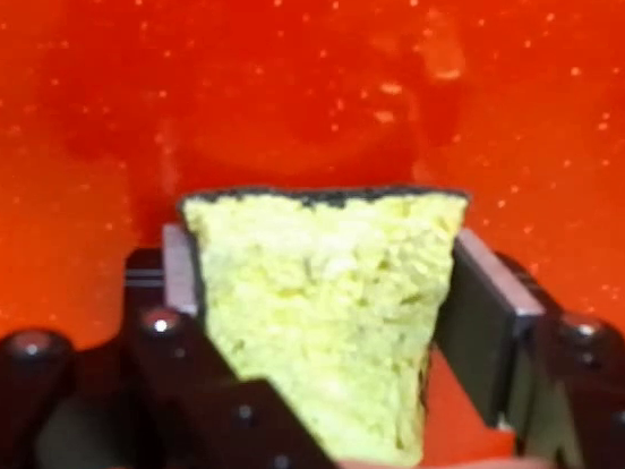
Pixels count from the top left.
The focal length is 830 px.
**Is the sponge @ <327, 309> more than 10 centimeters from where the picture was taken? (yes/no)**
Yes.

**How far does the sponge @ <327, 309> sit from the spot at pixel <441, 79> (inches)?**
approx 1.9 inches

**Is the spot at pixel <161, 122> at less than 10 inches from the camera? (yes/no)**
Yes.

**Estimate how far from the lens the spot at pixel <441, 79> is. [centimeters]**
Maybe 16.1 centimeters.

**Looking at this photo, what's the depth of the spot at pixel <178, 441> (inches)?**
It's 4.0 inches away.

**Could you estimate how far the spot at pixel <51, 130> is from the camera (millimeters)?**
150 millimeters or so.

